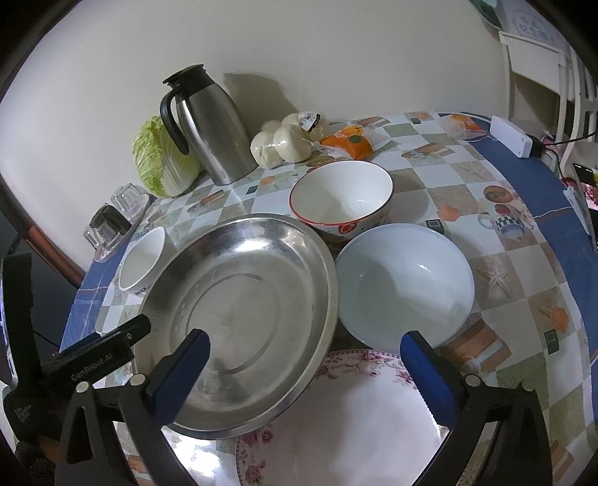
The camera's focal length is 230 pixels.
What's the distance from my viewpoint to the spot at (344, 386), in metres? 0.167
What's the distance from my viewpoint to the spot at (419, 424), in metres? 0.128
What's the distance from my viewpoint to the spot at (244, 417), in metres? 0.145
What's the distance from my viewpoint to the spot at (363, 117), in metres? 0.458
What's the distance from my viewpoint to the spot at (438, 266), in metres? 0.177
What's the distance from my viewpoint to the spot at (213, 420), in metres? 0.142
